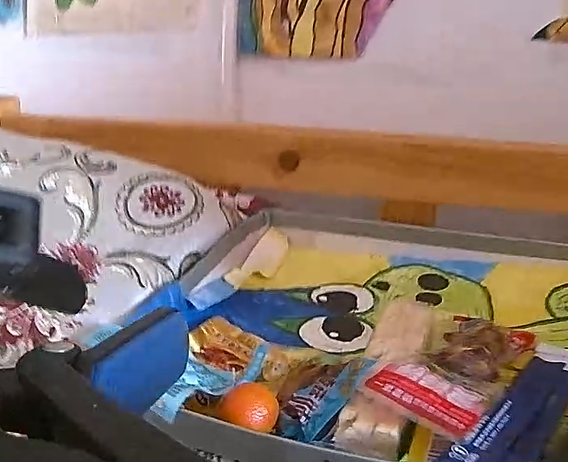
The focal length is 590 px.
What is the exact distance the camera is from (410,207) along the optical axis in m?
0.511

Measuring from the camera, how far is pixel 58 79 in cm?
70.5

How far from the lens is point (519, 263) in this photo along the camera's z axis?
0.471m

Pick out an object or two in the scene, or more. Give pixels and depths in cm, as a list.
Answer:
- dark blue packet (506,426): 28.5 cm
- tray (457,237): 49.0 cm

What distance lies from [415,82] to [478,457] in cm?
37.8

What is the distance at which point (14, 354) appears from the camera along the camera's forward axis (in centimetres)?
38.1

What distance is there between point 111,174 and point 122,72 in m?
0.219

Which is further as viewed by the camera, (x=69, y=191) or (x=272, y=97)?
(x=272, y=97)

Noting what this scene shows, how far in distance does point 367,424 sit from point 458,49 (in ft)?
1.196

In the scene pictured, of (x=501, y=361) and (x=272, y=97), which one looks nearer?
(x=501, y=361)

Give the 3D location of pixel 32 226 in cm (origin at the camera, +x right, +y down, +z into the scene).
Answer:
(-6.7, 0.0, 15.0)

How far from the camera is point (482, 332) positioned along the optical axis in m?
0.357

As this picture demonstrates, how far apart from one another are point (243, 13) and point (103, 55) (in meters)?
0.191

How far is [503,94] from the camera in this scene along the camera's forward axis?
51.7 cm

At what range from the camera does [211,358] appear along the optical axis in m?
0.396

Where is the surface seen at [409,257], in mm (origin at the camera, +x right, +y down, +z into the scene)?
(106, 23, 506)

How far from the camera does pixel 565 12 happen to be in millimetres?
475

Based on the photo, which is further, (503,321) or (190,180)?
(190,180)
